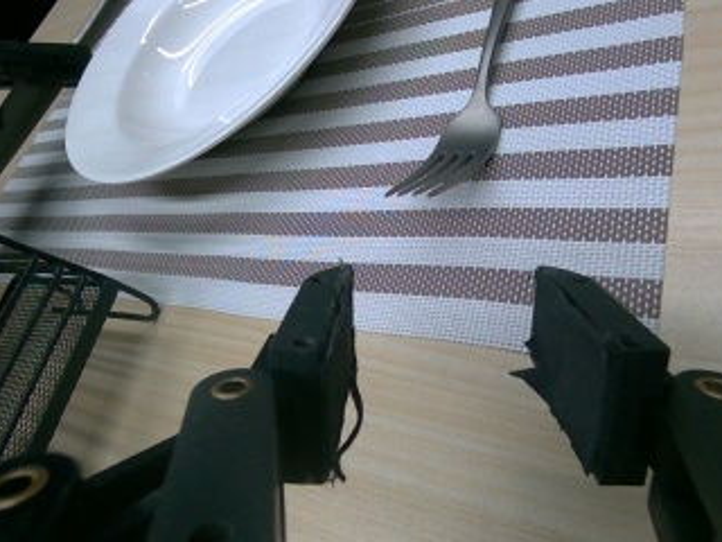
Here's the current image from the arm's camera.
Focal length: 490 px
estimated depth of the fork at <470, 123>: 7.3 inches.
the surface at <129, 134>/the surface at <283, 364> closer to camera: The surface at <283, 364>.
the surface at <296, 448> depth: 3.0 inches.
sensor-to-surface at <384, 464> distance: 5.8 inches.
